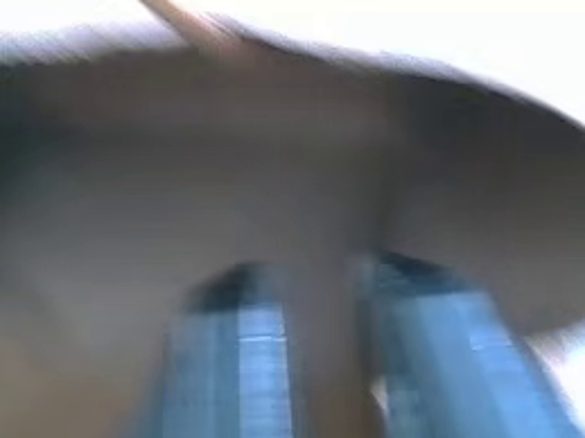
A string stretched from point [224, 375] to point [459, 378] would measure 2 cm.
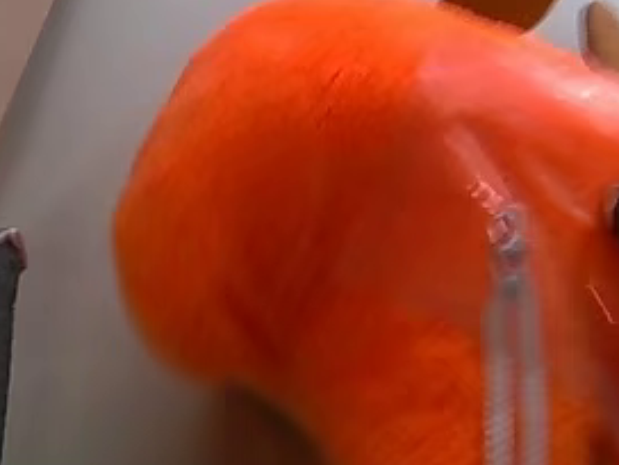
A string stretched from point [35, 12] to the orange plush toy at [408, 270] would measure 9 cm.
